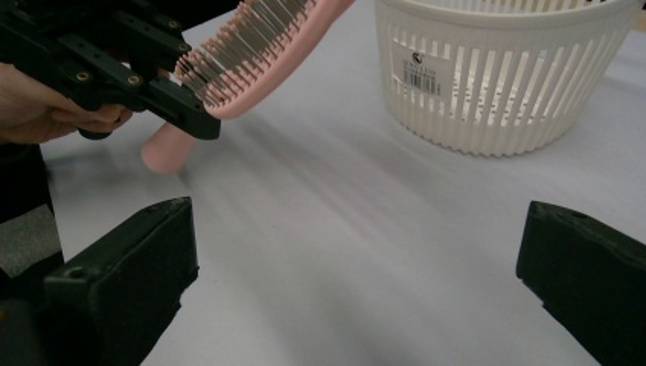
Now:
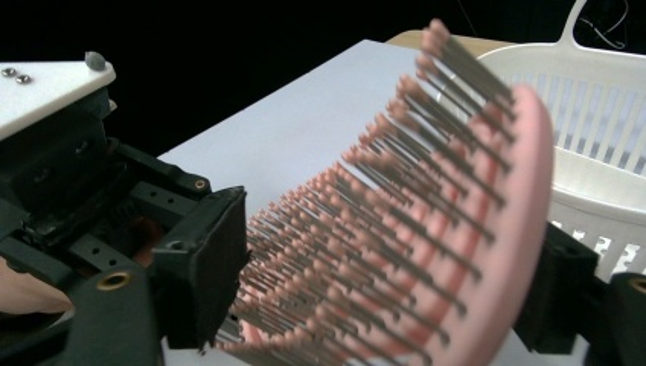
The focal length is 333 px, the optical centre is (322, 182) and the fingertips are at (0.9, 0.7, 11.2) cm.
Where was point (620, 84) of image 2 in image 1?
out of view
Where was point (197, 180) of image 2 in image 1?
[170, 21]
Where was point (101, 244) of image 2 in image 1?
[86, 43]
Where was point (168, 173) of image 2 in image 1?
[146, 7]
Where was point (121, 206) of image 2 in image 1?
[101, 25]
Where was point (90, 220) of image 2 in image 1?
[75, 24]
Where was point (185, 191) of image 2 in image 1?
[160, 26]
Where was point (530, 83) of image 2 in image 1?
out of view
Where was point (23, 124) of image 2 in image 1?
out of view
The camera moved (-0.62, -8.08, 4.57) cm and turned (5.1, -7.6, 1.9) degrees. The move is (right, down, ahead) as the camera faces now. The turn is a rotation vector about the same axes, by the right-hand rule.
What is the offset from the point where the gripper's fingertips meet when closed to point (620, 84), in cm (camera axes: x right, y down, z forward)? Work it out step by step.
Match in image 1: out of view, so can't triangulate
Estimated depth: about 18.1 cm
Right of the camera: about 16.4 cm
Down from the camera: about -5.4 cm
From the fingertips = (right, down, depth) - fingertips = (16.4, -5.4, 18.1) - (0.9, 0.7, 11.2) = (15.5, -6.1, 6.9) cm
Between the fingers? no
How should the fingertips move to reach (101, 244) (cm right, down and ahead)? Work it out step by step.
Match in image 1: (86, 43)
Lens distortion: small
Corrected for the turn = (86, 43) rotated by (-5.1, 7.6, -1.9) degrees = (149, 92)
Parallax in y = 92 - 244 = -152 px
Pixels from centre = 92 - 182 = -90 px
Depth = (focal length * move down - pixels from centre * move ahead) / parallax = (333 * (-8.08) - (-90) * 4.57) / (-152) = (-2690.64 - (-411.3)) / (-152) = -2279.34 / (-152) = 15.0 cm
Right of the camera = (x - centre x) * depth / focal length = (101 - 322) * 15.0 / 333 = -10.0 cm
Down from the camera = (y - centre y) * depth / focal length = (244 - 182) * 15.0 / 333 = 2.8 cm
From the fingertips = (right, down, depth) - fingertips = (-10.0, 2.8, 15.0) - (0.9, 0.7, 11.2) = (-10.9, 2.1, 3.8) cm
Between the fingers? no
